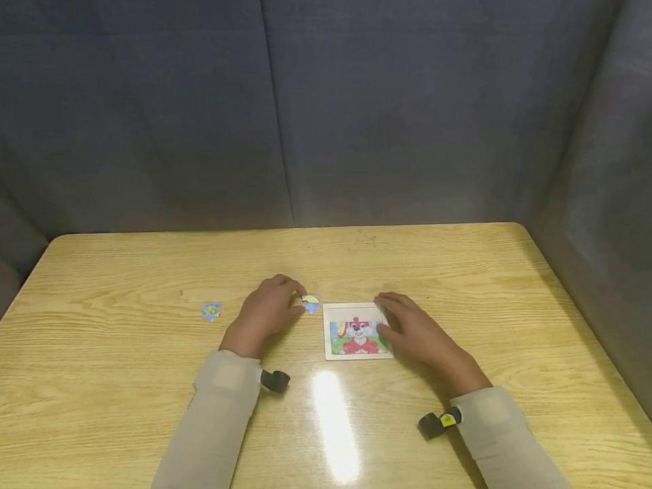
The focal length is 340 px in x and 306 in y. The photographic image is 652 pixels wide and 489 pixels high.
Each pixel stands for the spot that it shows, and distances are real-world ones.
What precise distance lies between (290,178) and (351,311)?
28.7 cm

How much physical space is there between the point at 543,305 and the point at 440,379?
27.2 cm

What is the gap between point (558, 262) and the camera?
2.028 ft

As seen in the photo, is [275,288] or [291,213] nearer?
[275,288]

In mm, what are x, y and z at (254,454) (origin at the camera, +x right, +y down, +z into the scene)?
(-93, 302, 444)

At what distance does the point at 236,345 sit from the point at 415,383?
27.0 centimetres

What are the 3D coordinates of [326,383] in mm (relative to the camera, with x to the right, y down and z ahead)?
(0, 227, 503)

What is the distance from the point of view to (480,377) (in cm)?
46.4

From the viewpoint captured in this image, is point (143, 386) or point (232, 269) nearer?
point (143, 386)

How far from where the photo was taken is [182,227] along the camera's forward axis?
693 mm

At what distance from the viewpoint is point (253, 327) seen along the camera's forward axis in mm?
471

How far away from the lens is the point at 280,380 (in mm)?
486

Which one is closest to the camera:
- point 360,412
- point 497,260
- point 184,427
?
point 184,427

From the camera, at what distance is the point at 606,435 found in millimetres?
470

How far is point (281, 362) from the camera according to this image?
52.2 centimetres

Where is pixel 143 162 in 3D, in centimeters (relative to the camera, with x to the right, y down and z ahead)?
(-30.0, -14.9, 55.7)

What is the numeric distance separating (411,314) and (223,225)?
1.358 ft

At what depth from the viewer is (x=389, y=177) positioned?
646 mm

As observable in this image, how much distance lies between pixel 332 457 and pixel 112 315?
1.412ft

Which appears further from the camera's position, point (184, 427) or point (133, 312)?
point (133, 312)

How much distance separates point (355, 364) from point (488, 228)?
1.465 ft

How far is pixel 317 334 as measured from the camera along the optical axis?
1.830 feet

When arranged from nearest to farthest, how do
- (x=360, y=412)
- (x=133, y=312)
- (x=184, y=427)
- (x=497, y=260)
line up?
(x=184, y=427) → (x=360, y=412) → (x=133, y=312) → (x=497, y=260)
